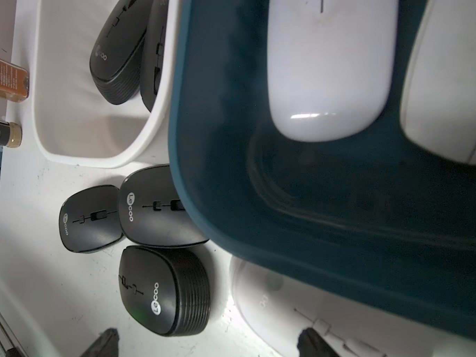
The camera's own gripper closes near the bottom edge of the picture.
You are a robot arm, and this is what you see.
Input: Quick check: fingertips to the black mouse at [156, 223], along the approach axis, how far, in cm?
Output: 8.3 centimetres ahead.
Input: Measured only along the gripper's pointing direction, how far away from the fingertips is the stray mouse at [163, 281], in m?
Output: Around 0.060 metres forward.
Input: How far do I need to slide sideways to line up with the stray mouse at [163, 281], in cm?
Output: My estimate is 3.2 centimetres left.
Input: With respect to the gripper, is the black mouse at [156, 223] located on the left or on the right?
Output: Left, judging by the image.
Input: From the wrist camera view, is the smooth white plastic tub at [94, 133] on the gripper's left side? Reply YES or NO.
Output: YES
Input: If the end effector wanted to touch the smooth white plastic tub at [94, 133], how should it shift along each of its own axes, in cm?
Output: Move 11.4 centimetres left, 4.6 centimetres up and 17.1 centimetres forward.
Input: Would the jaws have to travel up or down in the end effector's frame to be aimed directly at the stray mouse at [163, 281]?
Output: In gripper coordinates, the vertical direction toward the stray mouse at [163, 281] is down.
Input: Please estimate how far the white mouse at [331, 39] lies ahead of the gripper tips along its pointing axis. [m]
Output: That'd be 0.066 metres.
